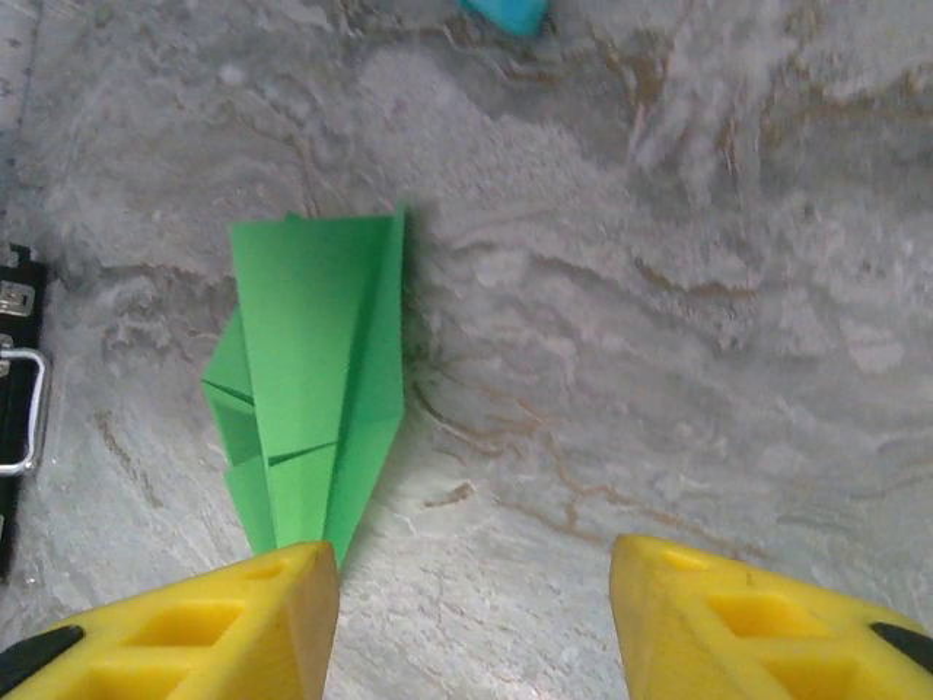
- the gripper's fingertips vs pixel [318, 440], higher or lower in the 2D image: lower
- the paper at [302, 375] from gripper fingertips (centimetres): 15.9
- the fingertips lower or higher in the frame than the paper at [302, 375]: lower
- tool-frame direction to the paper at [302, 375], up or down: down
